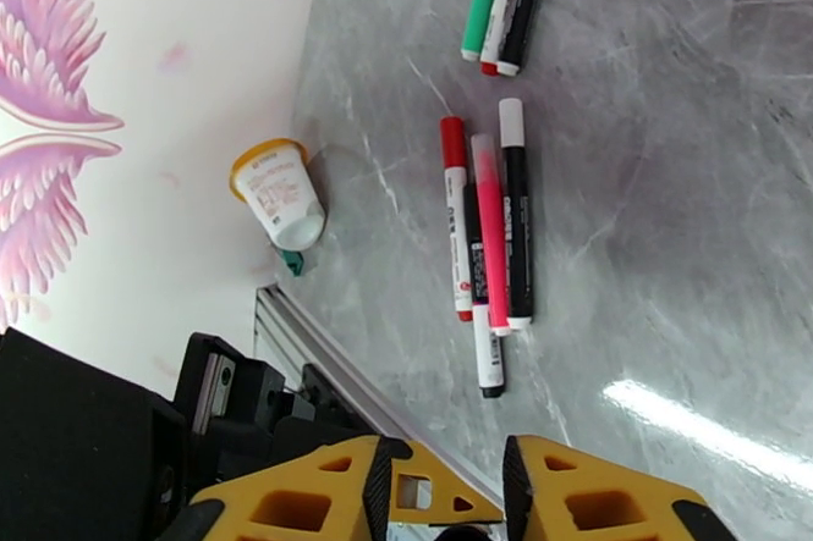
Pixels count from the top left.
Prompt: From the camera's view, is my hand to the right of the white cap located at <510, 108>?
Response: No

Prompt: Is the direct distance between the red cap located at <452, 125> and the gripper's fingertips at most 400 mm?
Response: Yes

